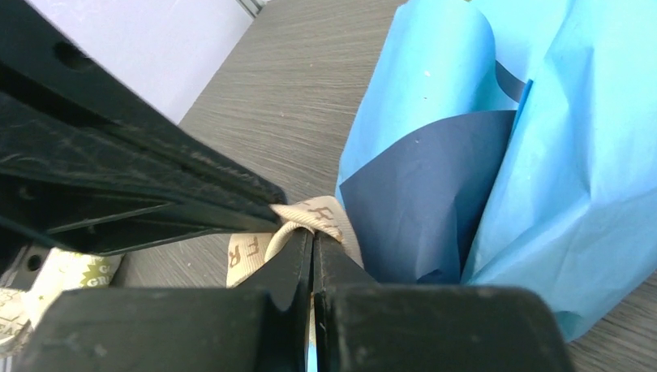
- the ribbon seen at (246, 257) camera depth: 13.9 cm
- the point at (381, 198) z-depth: 13.7 cm
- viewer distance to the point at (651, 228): 10.2 cm
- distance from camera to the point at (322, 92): 36.5 cm
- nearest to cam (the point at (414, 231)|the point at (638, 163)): the point at (638, 163)
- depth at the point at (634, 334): 13.9 cm
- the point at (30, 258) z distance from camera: 12.3 cm
